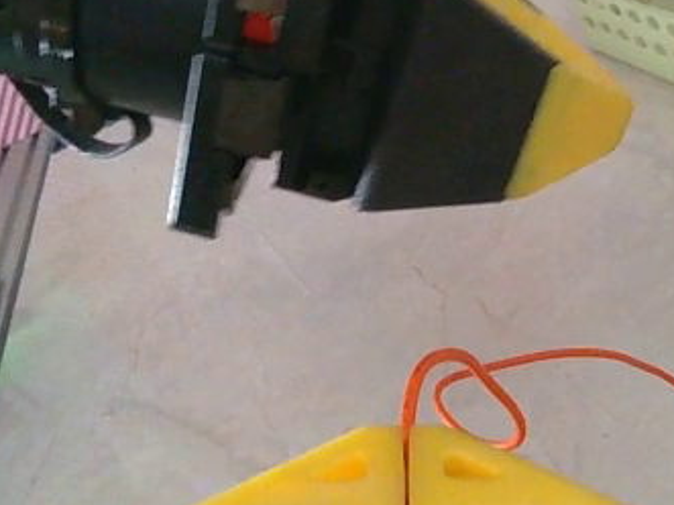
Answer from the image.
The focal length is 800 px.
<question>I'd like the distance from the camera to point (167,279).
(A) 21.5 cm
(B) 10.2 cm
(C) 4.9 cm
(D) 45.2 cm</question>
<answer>D</answer>
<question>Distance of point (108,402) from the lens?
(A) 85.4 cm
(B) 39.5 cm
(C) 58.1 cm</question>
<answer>B</answer>
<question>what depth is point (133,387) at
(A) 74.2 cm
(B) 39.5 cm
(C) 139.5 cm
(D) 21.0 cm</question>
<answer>B</answer>
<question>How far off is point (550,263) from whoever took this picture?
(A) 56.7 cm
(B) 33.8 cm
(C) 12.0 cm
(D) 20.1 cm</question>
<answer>B</answer>
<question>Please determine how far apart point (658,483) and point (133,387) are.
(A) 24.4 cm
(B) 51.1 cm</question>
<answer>A</answer>
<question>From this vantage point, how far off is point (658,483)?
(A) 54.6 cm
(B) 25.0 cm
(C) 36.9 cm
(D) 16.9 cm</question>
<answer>B</answer>
